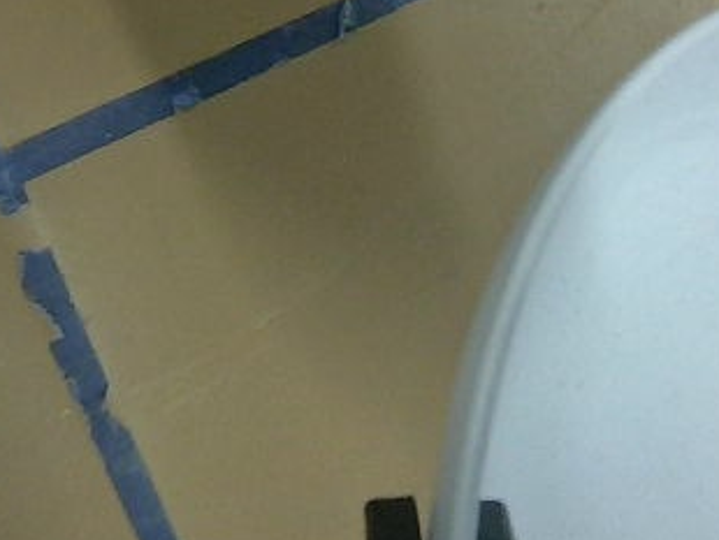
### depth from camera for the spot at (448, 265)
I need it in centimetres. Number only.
34.0

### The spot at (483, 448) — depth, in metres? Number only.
0.149

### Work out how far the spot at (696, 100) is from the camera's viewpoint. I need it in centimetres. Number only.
18.5

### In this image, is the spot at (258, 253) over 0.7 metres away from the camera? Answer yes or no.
no

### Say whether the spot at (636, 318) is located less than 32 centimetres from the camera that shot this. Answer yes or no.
yes

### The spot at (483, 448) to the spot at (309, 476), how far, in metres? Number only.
0.190

